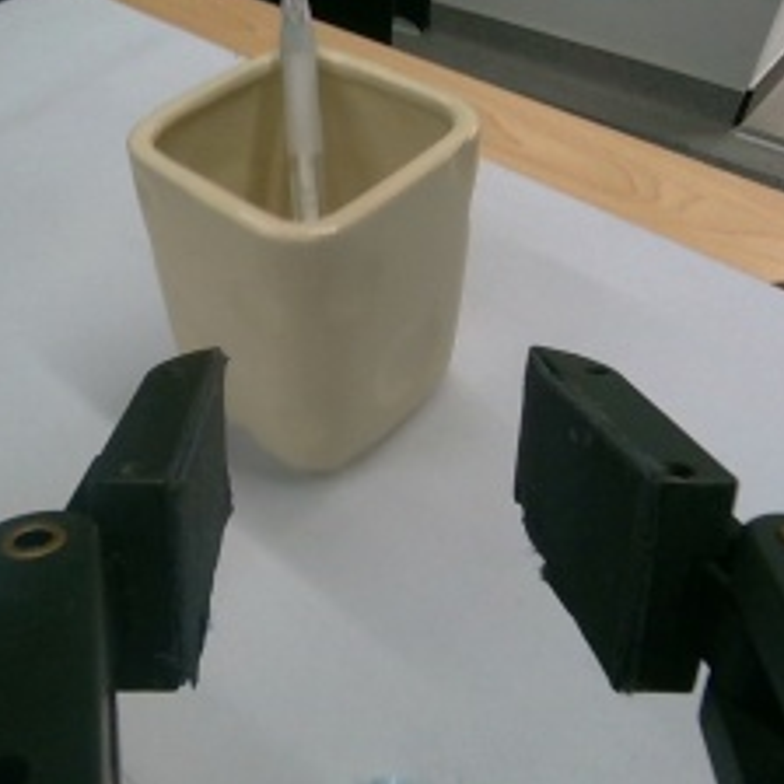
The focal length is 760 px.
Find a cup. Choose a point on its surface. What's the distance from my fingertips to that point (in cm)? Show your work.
Where the fingertips would meet: at (366, 424), depth ≈ 11.2 cm
Cup: at (313, 253), depth ≈ 18.3 cm
Ahead = object depth − fingertip depth = 18.3 − 11.2 = 7.1 cm
Right of the fingertips ≈ -0.7 cm
Down from the fingertips ≈ -3.6 cm
Distance = √(ahead² + right² + down²) = √(7.1² + (-0.7)² + (-3.6)²) = 8.0 cm
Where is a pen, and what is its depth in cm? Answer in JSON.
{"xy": [299, 92], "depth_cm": 23.6}
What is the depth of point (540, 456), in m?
0.10
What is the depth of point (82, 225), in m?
0.36
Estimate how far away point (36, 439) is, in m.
0.28
